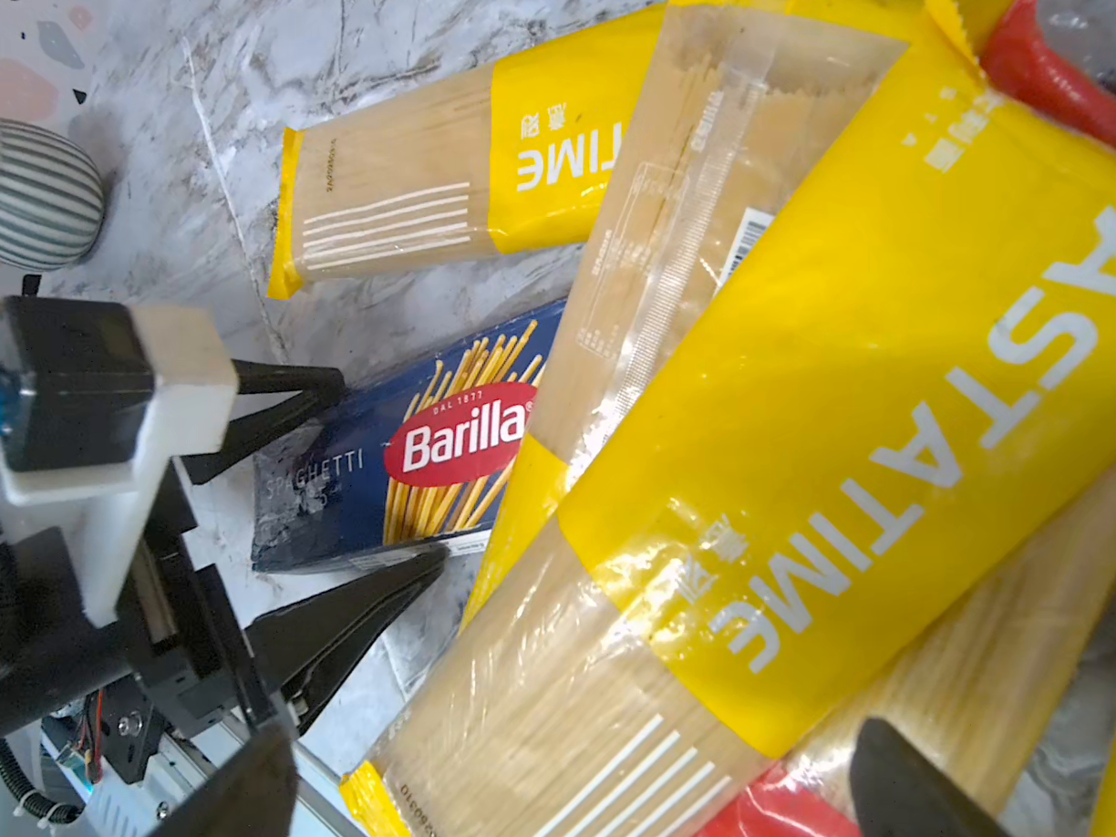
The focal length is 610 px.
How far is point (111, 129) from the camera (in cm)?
50.9
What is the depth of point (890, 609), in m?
0.136
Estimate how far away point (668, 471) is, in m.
0.157
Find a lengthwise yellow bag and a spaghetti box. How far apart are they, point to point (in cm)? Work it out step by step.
Lengthwise yellow bag: at (462, 171), depth ≈ 27.0 cm
Spaghetti box: at (396, 483), depth ≈ 25.9 cm
Offset across the image ≈ 13.0 cm
Depth offset = 27.0 - 25.9 = 1.1 cm
Total distance = √(offset across the image² + depth offset²) = √(13.0² + 1.1²) = 13.0 cm
